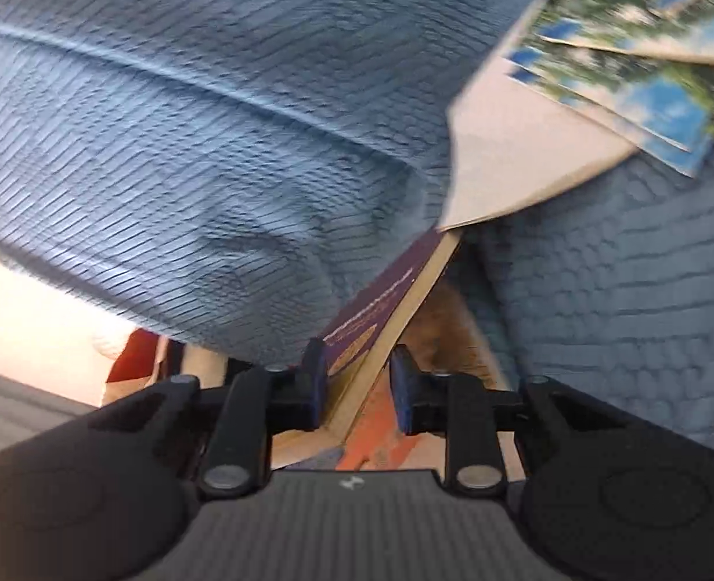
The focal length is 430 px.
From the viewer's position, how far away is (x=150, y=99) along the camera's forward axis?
1.039 ft

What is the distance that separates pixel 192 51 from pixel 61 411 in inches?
134.87

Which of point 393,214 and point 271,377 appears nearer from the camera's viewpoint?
point 271,377

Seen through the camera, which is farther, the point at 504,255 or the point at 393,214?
the point at 393,214

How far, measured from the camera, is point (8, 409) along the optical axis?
2.42 m

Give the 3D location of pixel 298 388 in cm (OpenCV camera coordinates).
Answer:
(-1.3, 2.2, 9.4)

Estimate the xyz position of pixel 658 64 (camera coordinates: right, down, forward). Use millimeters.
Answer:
(142, -102, 145)

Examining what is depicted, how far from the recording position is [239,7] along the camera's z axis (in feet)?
0.83

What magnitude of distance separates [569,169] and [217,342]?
0.46 meters

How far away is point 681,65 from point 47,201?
55.8 centimetres

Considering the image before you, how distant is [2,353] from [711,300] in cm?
361.3

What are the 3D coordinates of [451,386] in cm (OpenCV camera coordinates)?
(2.1, 2.1, 9.2)

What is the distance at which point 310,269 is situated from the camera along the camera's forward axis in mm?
460

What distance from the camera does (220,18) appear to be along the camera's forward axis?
0.849 feet

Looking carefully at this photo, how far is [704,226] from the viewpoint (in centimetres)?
13.2

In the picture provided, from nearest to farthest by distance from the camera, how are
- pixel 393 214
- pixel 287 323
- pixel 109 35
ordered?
pixel 109 35 < pixel 393 214 < pixel 287 323

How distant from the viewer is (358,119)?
32.0cm

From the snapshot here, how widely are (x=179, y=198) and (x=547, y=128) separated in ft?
1.10

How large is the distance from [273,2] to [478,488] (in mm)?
314

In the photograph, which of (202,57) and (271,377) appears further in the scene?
(202,57)

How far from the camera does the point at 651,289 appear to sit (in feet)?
0.51

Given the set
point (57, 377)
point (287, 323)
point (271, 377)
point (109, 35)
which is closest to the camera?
point (271, 377)

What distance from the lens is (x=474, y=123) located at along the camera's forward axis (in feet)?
0.94
